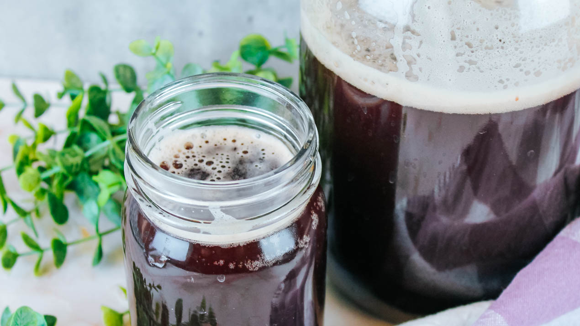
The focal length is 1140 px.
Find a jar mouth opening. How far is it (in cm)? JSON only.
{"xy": [229, 82], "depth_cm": 45.6}
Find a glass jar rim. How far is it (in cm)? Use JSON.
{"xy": [222, 196], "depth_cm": 40.4}
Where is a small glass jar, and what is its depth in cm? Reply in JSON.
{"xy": [224, 255], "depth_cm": 41.8}
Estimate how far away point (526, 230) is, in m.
0.487
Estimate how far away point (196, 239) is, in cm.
41.8
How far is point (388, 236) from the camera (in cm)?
48.1
